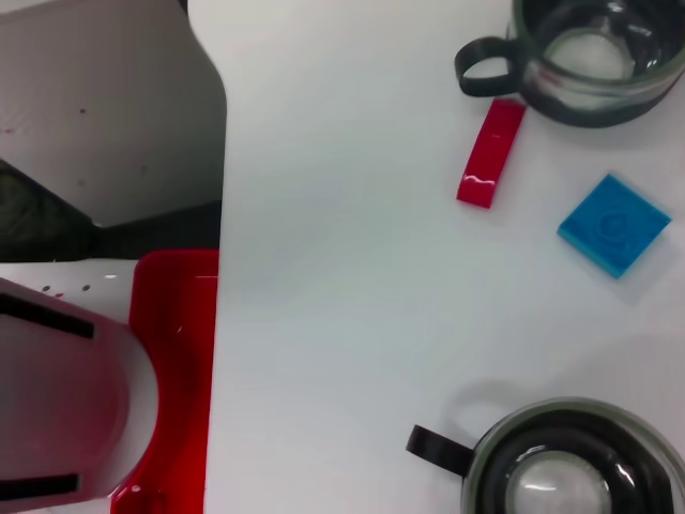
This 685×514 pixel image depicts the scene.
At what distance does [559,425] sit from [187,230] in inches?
37.12

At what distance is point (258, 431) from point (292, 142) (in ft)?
0.450

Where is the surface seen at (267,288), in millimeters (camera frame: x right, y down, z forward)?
(-38, 13, 300)

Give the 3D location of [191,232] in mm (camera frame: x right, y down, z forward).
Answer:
(-269, -47, 1106)

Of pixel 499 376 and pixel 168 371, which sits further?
pixel 168 371

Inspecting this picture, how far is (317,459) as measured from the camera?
0.904 ft

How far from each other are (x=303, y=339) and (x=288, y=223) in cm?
5.7

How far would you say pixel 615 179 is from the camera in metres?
0.282

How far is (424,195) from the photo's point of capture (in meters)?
0.301

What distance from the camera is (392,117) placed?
0.314m

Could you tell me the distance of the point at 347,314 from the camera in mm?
291

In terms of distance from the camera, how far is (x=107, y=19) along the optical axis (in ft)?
2.172

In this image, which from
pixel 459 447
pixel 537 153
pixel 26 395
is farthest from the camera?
pixel 26 395

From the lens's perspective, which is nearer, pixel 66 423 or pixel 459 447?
pixel 459 447

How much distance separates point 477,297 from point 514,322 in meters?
0.019

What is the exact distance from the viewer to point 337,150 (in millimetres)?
314

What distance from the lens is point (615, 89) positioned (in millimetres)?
258

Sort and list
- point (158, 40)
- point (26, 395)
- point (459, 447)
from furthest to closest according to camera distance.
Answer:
point (158, 40) → point (26, 395) → point (459, 447)

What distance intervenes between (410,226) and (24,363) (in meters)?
0.425

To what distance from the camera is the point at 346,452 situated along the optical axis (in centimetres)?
27.5

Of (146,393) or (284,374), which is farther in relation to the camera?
(146,393)

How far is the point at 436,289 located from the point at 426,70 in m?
0.110

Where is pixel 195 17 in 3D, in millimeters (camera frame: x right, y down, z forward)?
(-82, -129, 347)
